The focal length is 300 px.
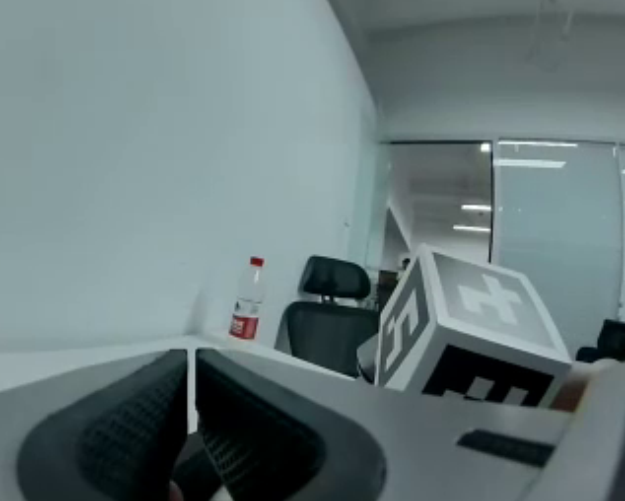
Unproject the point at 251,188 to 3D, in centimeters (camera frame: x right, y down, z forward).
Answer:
(-17.1, -18.1, 85.2)

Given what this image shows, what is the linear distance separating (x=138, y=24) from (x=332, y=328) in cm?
126.9

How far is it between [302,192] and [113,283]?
0.859 m

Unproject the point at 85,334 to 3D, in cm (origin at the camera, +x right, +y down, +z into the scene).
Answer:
(-38.4, 16.9, 42.3)

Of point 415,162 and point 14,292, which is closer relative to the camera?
point 14,292

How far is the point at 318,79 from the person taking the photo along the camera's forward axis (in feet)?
4.114

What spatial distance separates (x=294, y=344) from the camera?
120.7 cm

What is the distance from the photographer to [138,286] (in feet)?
1.718

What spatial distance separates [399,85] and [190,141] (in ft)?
8.457

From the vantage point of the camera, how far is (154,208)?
0.530 m

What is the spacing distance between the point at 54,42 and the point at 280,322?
1.141 m

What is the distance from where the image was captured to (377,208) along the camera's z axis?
244.3 centimetres

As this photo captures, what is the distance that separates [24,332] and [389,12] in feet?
10.868

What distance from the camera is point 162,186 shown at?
21.24 inches

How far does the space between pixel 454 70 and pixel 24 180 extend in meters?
3.169

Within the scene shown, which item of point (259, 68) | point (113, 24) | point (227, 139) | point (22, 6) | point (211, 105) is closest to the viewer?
point (22, 6)

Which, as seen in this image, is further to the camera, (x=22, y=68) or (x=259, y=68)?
(x=259, y=68)

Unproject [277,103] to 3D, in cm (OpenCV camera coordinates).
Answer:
(-9.4, -48.8, 93.4)

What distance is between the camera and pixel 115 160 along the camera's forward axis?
0.424 meters

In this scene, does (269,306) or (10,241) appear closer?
(10,241)

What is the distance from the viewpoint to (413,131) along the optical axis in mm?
2570

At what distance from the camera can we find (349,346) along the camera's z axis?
1.377 meters

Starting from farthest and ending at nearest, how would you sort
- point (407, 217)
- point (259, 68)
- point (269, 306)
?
point (407, 217), point (269, 306), point (259, 68)
